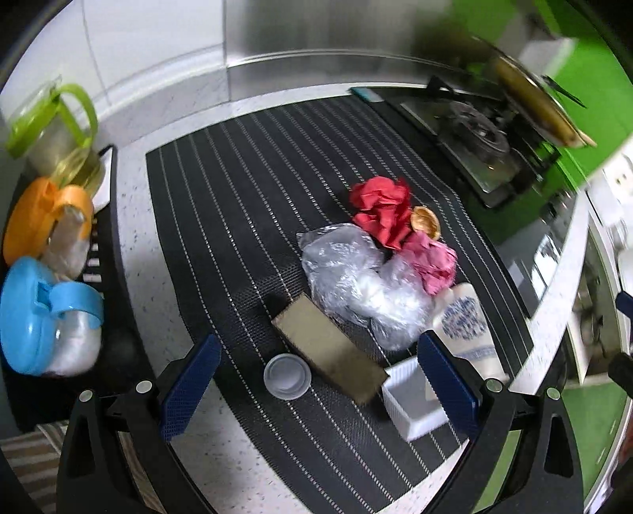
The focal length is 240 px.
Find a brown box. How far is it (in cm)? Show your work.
Position in the image: (315, 336)
Edge pixels: (314, 367), (345, 335)
Span in the image = sqrt((345 - 314)^2 + (367 - 335)^2) = 45 px
True span: about 2.3 cm
Depth = focal length * true span / span in the image = 240 * 2.3 / 45 = 12.3 cm
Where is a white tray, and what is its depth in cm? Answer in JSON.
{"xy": [414, 414], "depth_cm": 11.8}
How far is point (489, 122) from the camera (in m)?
0.286
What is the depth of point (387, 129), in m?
0.274
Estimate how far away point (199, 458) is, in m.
0.120
